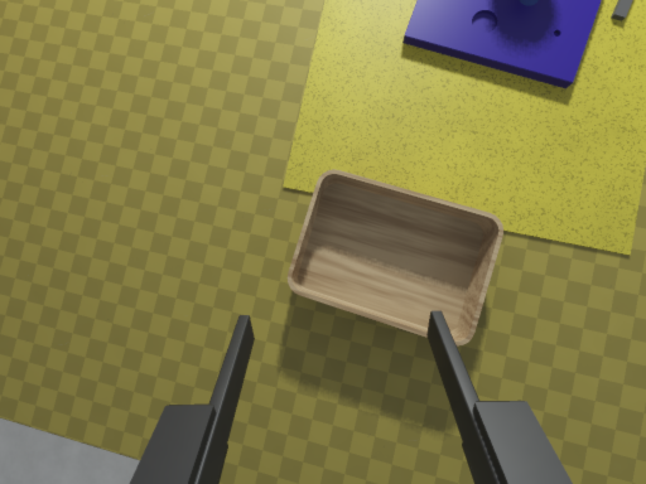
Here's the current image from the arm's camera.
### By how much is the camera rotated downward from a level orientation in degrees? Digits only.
83

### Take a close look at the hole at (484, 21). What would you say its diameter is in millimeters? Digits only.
20

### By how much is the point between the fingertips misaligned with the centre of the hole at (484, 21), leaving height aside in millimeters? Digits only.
249

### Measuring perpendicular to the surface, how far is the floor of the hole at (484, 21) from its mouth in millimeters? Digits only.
3

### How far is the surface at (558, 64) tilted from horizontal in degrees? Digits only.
0

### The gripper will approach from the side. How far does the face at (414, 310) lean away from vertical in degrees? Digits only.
90

